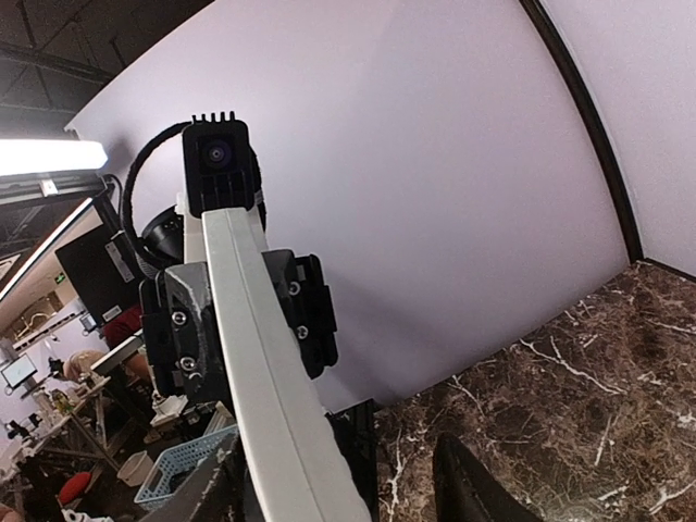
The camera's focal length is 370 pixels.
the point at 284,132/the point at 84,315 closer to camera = point at 284,132
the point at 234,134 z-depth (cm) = 17.9
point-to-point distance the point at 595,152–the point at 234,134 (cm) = 79.7
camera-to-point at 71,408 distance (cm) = 248.2
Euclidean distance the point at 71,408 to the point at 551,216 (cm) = 355.5
